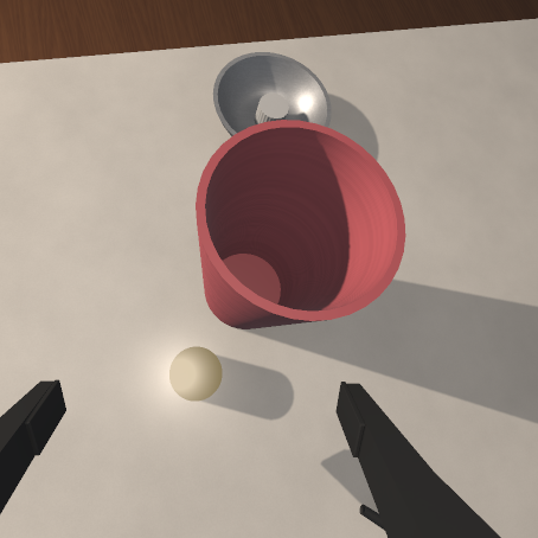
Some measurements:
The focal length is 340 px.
Is the cap right of the gripper or left of it? Tell me briefly. right
How much farther forward along the approach axis is the bowl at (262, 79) than the fingertips? Round it. Tell me briefly. About 19cm.
The spot at (459, 114): still ahead of the fingertips after they advance 40cm in the direction they face? No.
To point the jaws dead-on at the cup, how much should they move horizontally and vertically in the gripper frame? Round it. Answer in a sentence. You'd go 4cm right and 4cm up.
Relative to where the hand is now, is the bowl left or right? Answer in a sentence. I'd say right.
